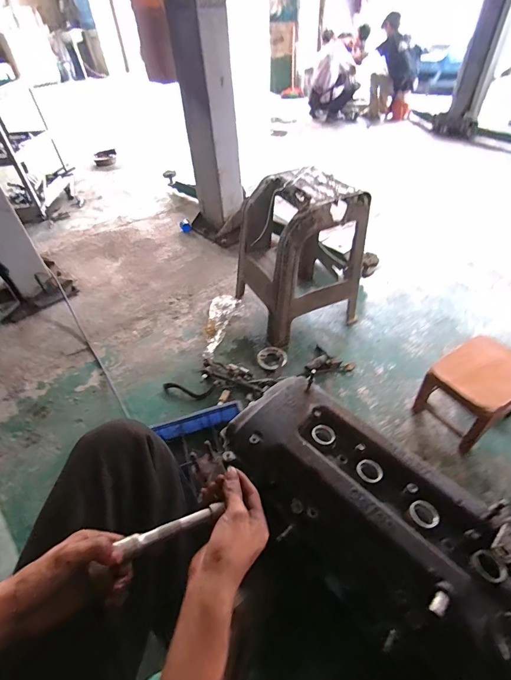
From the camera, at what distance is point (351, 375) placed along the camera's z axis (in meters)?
1.43

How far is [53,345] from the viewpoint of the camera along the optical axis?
1.60m

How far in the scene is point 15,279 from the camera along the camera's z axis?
1.76 m

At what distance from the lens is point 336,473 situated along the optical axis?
1.659 ft

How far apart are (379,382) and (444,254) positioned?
4.028ft

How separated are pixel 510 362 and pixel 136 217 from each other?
250.5cm

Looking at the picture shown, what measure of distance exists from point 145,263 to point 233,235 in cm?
57.6

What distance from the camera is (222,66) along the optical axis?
1.60 metres

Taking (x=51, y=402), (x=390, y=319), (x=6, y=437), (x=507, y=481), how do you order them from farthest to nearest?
(x=390, y=319)
(x=51, y=402)
(x=6, y=437)
(x=507, y=481)

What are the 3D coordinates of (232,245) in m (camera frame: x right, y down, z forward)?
(-0.146, -0.592, 2.130)

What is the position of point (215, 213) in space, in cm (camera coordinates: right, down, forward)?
(-26.4, -82.6, 222.2)

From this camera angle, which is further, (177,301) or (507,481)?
(177,301)

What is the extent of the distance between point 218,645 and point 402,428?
1131mm

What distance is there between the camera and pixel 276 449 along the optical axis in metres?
0.55

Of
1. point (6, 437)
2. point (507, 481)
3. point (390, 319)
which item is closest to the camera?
point (507, 481)

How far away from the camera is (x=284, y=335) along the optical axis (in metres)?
1.50

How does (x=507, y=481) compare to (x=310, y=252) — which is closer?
(x=507, y=481)

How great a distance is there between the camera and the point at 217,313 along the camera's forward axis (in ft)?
5.60

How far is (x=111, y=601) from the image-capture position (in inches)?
13.67

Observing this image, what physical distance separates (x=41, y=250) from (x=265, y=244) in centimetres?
157.9

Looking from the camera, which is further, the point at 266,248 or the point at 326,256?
the point at 326,256

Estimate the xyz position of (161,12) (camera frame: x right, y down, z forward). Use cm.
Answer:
(-43.8, -152.6, 158.5)

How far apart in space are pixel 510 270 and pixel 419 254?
48.4 cm
